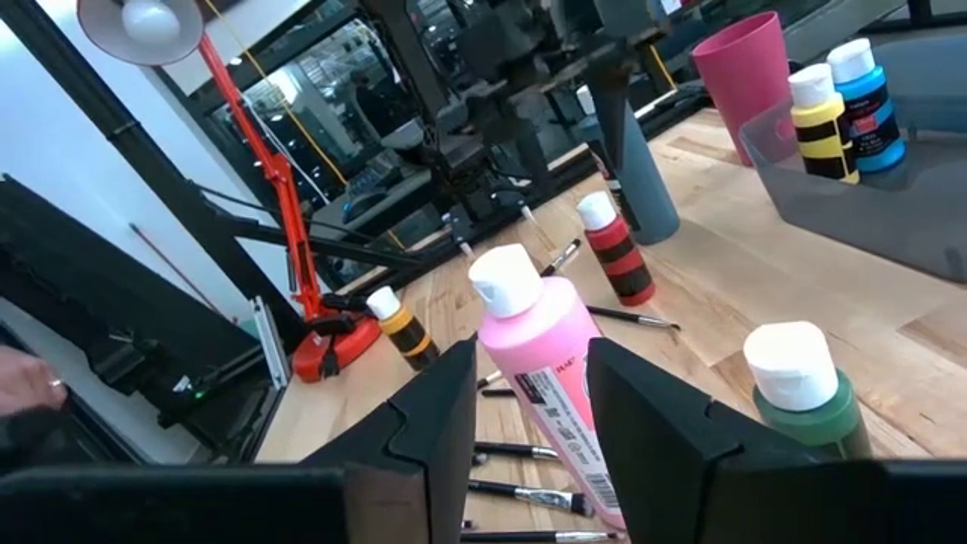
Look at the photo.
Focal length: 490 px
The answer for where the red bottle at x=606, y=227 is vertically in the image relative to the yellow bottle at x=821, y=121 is down.
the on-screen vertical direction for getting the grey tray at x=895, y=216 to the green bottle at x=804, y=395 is down
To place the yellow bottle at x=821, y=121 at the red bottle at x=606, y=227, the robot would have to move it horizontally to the left in the image.
